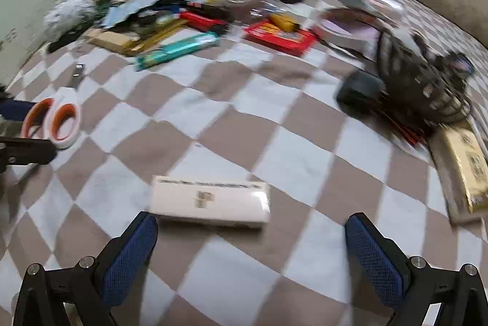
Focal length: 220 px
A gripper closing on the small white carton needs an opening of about 1.9 cm.
